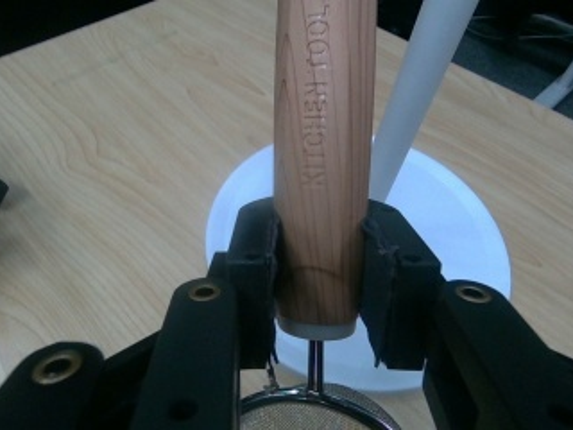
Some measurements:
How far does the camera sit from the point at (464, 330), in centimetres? About 6.2 centimetres.
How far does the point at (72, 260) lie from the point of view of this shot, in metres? About 0.264 metres.
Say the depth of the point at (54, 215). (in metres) About 0.285 metres.
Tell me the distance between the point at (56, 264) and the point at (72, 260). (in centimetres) About 1.1 centimetres.
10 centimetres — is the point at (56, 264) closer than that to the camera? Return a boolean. False
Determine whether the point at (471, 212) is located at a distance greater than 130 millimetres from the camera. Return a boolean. True
